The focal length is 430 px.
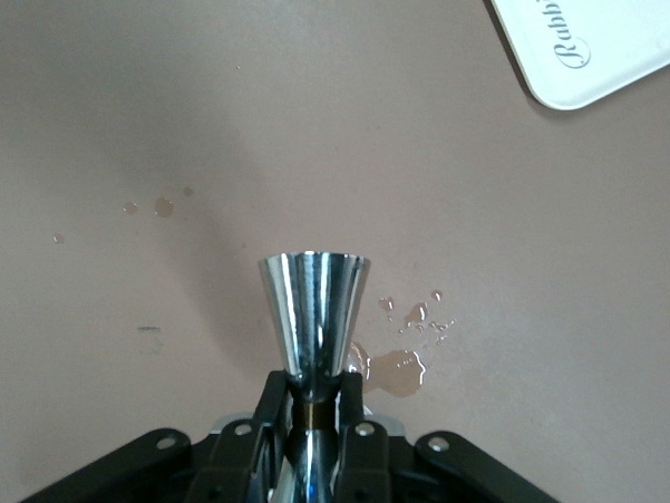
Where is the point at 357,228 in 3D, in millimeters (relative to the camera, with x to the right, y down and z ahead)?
(19, -20, 372)

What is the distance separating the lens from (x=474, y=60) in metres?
0.357

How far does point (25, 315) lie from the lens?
0.379 metres

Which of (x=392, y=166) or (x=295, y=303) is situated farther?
(x=392, y=166)

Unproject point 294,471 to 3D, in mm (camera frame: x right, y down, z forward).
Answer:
(-13, 73, 142)

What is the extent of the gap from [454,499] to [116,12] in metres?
0.412

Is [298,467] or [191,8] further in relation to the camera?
[191,8]

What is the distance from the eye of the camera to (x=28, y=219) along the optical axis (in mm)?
371

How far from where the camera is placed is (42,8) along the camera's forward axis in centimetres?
35.2

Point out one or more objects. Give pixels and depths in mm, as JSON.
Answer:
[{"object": "steel jigger", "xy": [313, 330], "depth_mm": 144}]

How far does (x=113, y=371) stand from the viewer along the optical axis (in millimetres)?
385

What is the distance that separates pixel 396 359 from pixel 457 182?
0.164 metres

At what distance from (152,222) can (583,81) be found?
0.383 meters

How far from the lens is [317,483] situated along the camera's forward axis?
0.139 metres

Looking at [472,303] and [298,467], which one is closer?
[298,467]

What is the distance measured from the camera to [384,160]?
366 mm

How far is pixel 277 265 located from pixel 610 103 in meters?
0.357

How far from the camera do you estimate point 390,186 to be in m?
0.368
